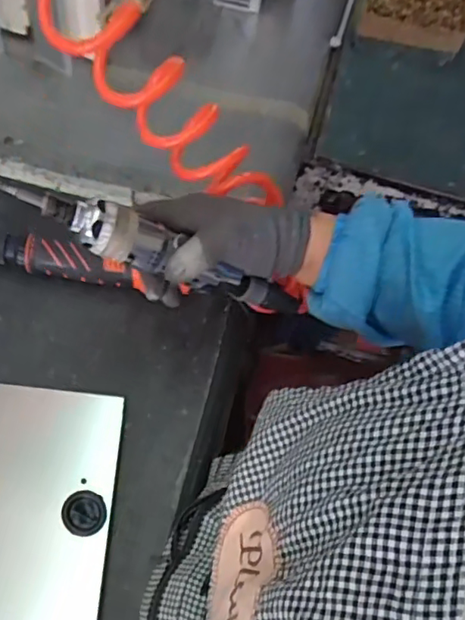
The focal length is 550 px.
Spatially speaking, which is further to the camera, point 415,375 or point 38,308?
point 38,308

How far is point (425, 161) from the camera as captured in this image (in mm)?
831

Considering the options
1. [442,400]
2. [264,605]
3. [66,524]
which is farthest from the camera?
[66,524]

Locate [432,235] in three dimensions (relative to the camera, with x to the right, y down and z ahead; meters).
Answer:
(0.153, -0.049, 0.503)

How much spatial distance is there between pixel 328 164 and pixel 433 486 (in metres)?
0.619

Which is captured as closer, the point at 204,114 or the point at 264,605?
the point at 264,605

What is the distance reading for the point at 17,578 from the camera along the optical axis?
0.437 metres

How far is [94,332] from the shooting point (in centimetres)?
59.6

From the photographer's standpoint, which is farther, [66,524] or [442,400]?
[66,524]

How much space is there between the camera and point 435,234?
1.654 ft

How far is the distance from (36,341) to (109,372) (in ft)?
0.294

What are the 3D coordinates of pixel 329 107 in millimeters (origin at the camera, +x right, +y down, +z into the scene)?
(114, -251, 842)

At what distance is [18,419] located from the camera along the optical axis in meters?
0.508

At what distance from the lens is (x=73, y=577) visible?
447 mm

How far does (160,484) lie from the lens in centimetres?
51.7

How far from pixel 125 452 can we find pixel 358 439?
1.070 ft

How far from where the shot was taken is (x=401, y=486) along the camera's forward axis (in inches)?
8.89

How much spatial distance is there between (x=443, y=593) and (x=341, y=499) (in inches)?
2.37

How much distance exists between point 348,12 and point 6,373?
70.9 centimetres

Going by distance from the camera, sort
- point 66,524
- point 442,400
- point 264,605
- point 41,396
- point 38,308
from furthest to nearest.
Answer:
1. point 38,308
2. point 41,396
3. point 66,524
4. point 442,400
5. point 264,605

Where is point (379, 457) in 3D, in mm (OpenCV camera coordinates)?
(63, 68, 248)

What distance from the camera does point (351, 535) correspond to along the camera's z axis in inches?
8.60

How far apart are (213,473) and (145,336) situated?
0.185 m
